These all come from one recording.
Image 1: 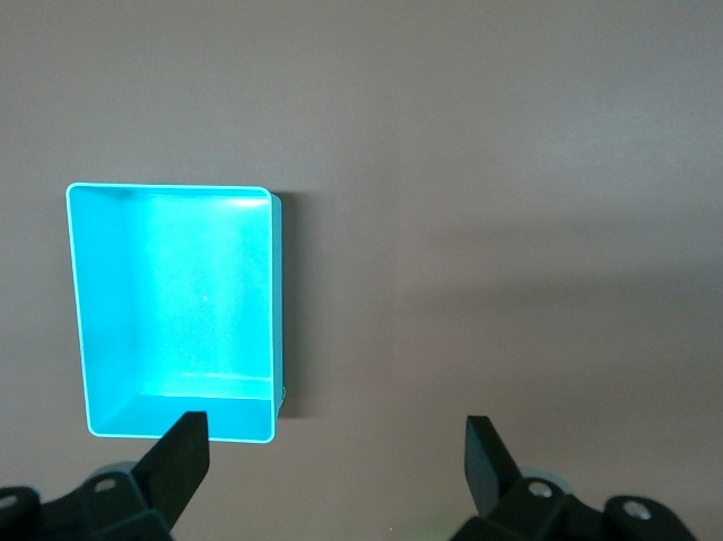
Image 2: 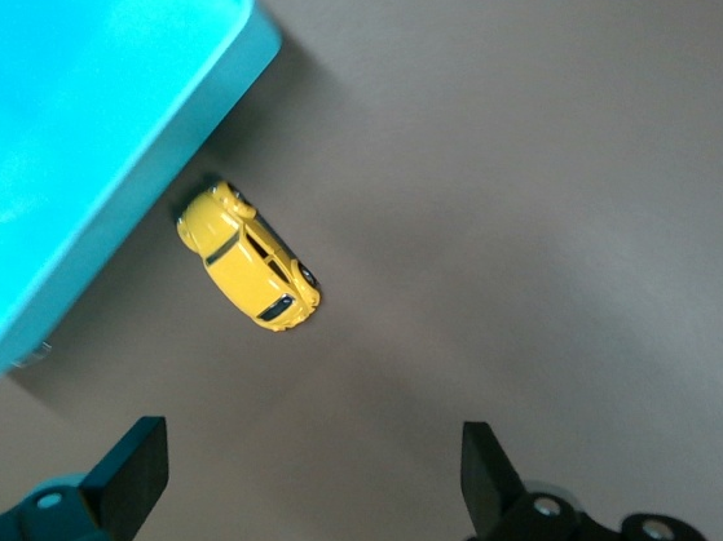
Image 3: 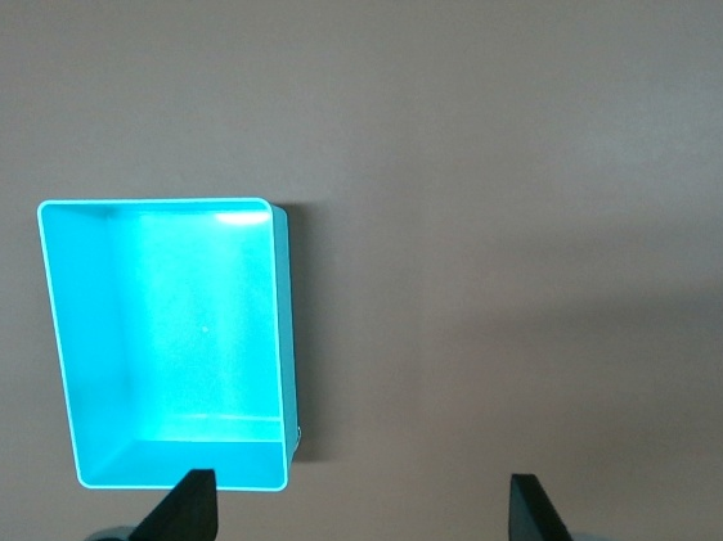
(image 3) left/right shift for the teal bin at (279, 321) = left: 11.4 cm
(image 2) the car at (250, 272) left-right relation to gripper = left
